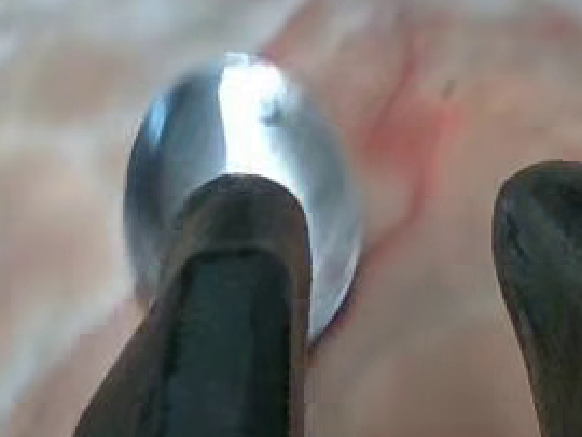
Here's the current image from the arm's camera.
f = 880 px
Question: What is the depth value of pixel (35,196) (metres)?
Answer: approx. 0.165 m

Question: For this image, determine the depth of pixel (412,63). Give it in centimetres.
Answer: approx. 20.1 cm

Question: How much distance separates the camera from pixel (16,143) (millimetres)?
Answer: approx. 176 mm

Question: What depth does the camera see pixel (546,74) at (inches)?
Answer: approx. 7.9 in

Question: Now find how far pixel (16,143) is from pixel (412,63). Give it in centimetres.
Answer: approx. 9.0 cm

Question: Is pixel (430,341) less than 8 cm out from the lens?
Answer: nope

